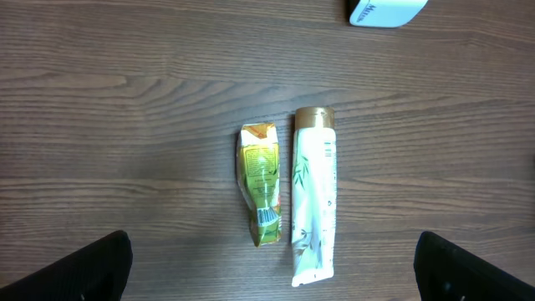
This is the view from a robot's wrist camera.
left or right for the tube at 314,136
right
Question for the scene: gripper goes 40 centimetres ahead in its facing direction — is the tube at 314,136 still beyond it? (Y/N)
N
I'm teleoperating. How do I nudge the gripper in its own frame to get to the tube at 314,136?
right 5.0 centimetres / down 4.9 centimetres / forward 21.5 centimetres
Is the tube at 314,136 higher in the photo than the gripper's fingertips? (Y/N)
Y
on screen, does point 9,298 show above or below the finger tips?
below
